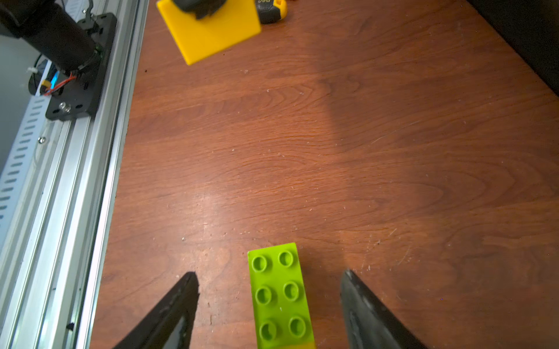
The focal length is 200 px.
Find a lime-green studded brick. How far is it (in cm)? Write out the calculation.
Pixel: (282, 318)
Edges: (252, 301), (305, 294)
Apparent span = sqrt((305 - 252)^2 + (301 - 294)^2) = 53 px
True span: about 3.1 cm
Distance = focal length * true span / apparent span = 200 * 3.1 / 53 = 11.7 cm
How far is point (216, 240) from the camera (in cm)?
19.5
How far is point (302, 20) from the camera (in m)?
0.282
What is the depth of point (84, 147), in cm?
26.0
